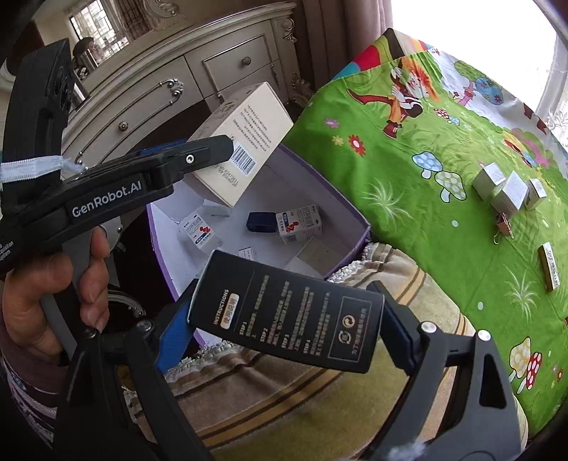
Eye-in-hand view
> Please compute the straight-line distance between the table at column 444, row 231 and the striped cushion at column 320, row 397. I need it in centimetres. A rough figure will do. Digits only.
23
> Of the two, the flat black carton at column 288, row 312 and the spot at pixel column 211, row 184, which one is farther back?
spot at pixel column 211, row 184
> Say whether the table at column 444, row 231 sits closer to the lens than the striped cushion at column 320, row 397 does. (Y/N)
N
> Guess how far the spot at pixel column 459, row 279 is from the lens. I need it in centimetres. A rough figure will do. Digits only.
19
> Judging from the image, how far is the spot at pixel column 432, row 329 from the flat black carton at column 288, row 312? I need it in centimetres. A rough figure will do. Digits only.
6
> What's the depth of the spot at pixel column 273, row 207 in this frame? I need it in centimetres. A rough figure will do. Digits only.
41
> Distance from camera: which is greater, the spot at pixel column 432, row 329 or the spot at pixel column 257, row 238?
spot at pixel column 257, row 238
